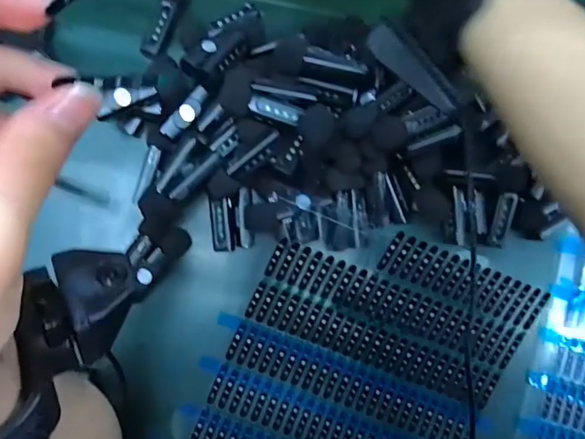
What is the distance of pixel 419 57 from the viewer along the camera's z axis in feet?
0.879

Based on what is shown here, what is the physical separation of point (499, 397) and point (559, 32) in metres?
0.272

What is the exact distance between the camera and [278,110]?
315 mm

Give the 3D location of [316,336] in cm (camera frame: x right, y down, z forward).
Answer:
(1.8, 8.8, 34.6)

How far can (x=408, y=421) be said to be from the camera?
1.176 feet

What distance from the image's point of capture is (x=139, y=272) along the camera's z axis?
330mm

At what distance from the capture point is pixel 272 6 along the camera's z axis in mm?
369

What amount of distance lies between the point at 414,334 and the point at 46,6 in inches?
12.44

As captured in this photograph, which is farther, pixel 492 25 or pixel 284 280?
pixel 284 280

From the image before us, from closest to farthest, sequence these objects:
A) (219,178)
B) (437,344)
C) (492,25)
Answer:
(492,25)
(219,178)
(437,344)

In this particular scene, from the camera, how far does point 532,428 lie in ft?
1.218

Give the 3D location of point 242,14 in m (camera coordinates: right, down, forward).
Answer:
(-0.039, -0.157, 0.358)

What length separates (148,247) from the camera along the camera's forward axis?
0.331m

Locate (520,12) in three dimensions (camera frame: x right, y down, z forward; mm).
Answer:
(100, -91, 212)

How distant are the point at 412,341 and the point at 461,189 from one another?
12.3 centimetres

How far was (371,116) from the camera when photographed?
307mm

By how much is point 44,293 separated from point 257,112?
18.1cm

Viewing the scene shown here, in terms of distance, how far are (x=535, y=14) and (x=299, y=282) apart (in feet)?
0.683

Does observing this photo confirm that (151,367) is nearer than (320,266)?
No

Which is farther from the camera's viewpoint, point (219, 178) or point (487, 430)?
point (487, 430)

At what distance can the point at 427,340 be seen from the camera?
353mm

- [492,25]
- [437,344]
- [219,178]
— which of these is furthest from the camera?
[437,344]

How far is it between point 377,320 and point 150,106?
0.745 ft
